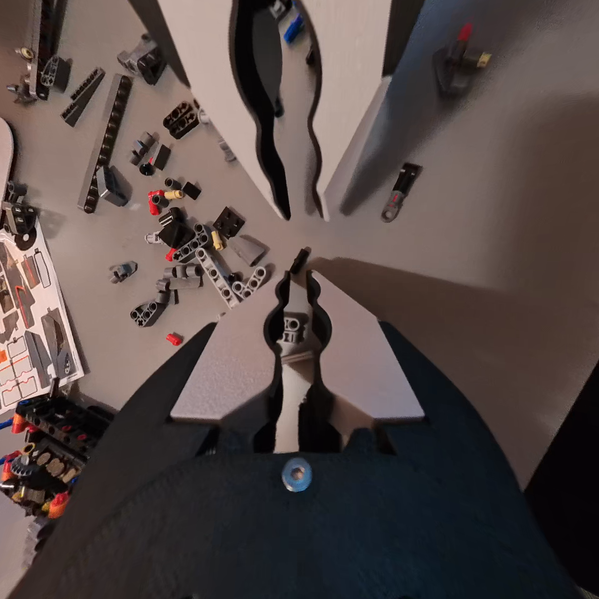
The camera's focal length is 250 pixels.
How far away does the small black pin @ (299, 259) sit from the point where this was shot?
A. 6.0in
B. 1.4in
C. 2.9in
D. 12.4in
A.
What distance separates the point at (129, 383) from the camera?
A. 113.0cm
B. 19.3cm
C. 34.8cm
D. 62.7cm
B.
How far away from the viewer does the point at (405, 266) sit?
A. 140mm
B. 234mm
A.
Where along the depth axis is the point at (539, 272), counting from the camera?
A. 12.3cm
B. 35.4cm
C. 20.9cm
A.
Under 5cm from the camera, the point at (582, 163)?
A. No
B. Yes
A.
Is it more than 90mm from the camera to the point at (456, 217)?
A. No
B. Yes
B.
